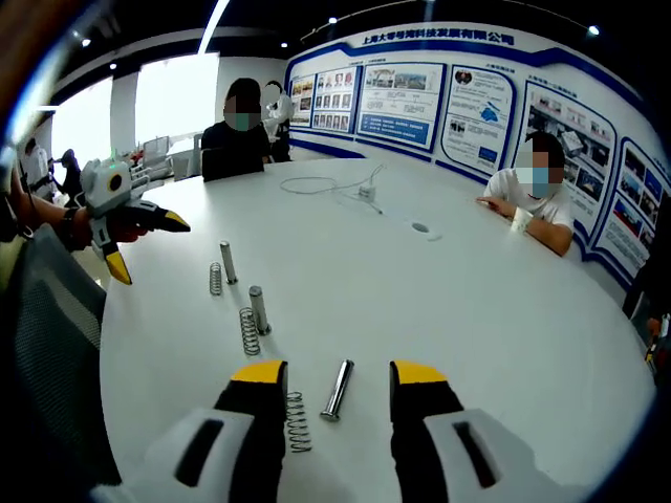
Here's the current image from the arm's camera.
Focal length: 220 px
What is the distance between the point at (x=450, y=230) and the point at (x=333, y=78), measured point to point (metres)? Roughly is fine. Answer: Around 3.27 metres.
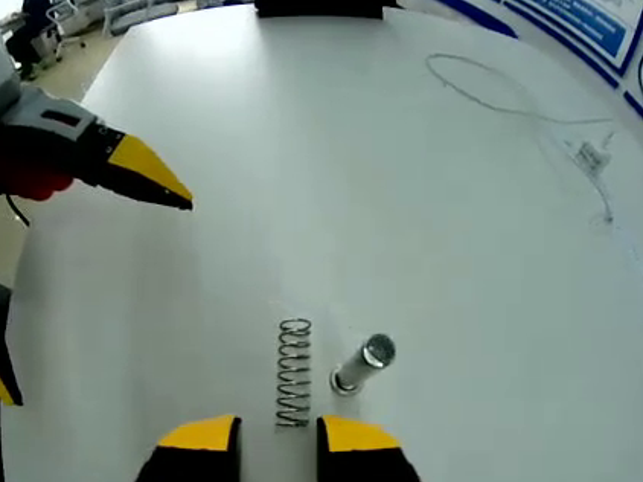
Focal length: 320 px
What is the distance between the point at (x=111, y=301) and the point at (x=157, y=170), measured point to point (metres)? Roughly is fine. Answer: Around 0.09 metres.
